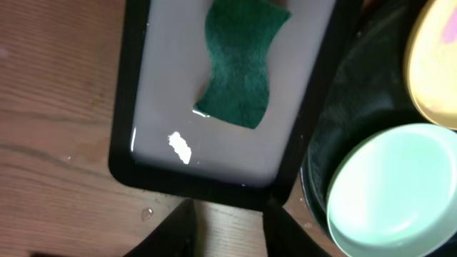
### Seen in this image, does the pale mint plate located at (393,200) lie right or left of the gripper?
right

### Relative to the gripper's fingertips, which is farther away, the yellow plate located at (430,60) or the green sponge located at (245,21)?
the yellow plate

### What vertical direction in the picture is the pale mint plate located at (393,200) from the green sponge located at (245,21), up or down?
down

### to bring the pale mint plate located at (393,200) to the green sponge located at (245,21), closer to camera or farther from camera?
closer

